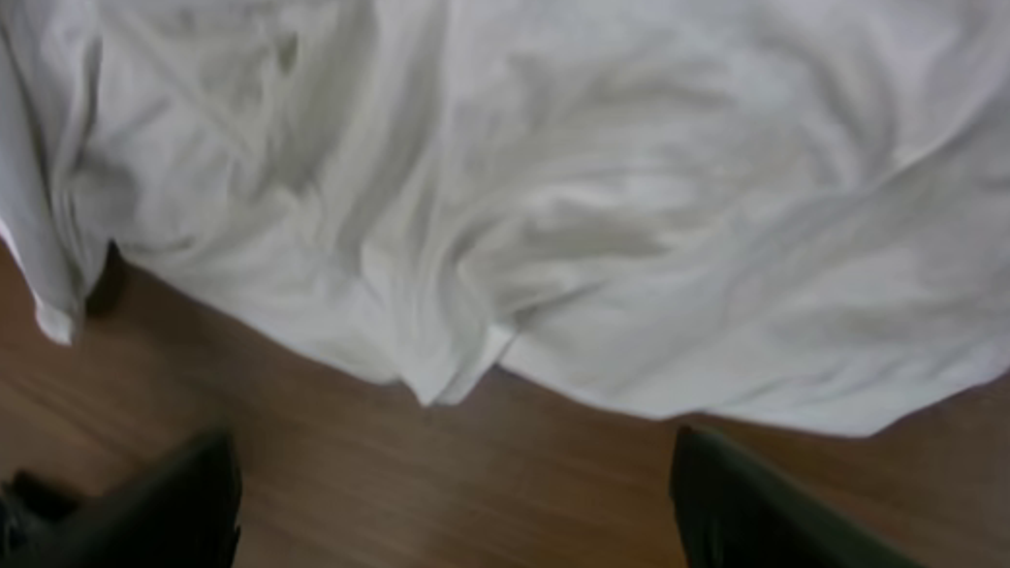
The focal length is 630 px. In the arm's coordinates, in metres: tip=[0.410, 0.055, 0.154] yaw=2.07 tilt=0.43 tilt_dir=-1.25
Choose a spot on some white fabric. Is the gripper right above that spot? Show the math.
White fabric: pixel (632, 136)
Where the gripper would land: (649, 181)
Error right in the picture ≈ -0.008 m
Error up in the picture ≈ 0.015 m
Picture right, in the arm's axes = (cos(yaw), sin(yaw)) = (cos(2.07), sin(2.07)) = (-0.479, 0.878)
Picture up, in the arm's axes = (-sin(yaw), cos(yaw)) = (-0.878, -0.479)
Move = error right × picture right + error up × picture up = -0.008 × (-0.479, 0.878) + 0.015 × (-0.878, -0.479) = (-0.009, -0.014) m
Target = tip + move = (0.410, 0.055) + (-0.009, -0.014) = (0.401, 0.041) m
Length of the move = √((-0.009)² + (-0.014)²) = 0.017 m
Lined up (within 0.02 m)? 0.017 < 0.02, so yes
